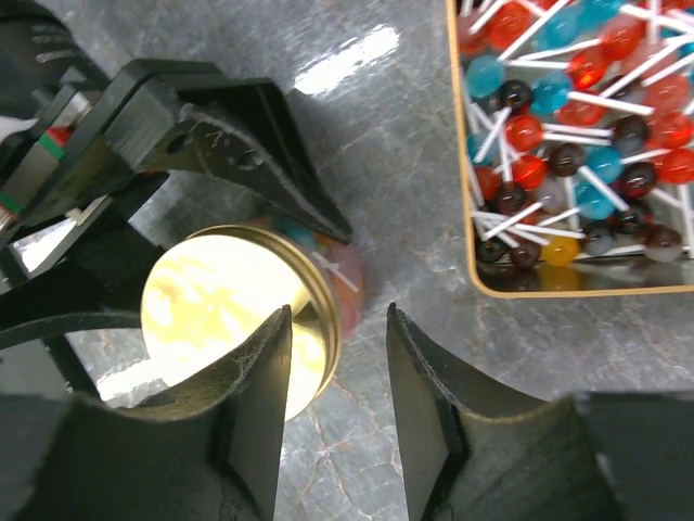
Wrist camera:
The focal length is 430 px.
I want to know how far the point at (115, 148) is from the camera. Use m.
0.109 m
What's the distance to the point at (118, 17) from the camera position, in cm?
21.6 cm
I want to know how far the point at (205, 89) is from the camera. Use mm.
120 mm
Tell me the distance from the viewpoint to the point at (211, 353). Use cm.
16.8 cm
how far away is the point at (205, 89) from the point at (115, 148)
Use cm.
3.0 cm
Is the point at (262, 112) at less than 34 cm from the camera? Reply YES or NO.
YES
